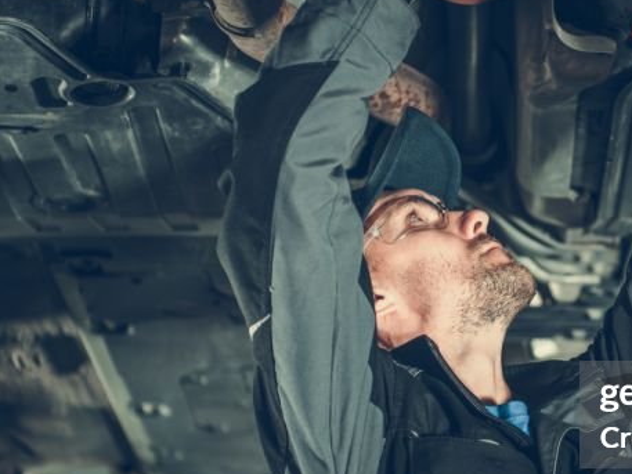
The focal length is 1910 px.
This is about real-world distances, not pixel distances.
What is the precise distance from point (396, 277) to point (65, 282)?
1.06m

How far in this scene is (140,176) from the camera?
352cm

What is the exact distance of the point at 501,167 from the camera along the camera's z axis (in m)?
3.55

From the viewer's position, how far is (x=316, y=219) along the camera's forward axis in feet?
8.52

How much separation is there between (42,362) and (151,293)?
395 mm

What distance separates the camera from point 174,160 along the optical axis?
11.4 ft

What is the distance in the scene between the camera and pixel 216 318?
4.00m

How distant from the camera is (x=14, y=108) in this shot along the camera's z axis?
10.9 feet

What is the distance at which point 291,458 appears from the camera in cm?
270

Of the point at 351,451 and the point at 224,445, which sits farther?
the point at 224,445

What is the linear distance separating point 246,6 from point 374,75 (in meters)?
0.45

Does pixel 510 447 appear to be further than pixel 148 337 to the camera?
No

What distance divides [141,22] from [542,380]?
906 millimetres

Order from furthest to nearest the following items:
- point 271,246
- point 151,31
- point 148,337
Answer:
point 148,337, point 151,31, point 271,246

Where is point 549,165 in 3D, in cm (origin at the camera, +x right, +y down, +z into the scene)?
(42, -13, 340)

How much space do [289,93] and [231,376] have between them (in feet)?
5.47

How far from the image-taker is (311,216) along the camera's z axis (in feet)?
8.52

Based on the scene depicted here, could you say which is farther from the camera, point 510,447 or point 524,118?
point 524,118

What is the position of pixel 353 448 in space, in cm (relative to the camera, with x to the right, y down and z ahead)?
(5, 30, 269)

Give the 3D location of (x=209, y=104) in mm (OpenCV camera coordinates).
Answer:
(-181, -226, 3270)

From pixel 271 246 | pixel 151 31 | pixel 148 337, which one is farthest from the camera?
pixel 148 337

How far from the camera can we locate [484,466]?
2694 millimetres

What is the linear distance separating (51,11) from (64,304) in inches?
37.4
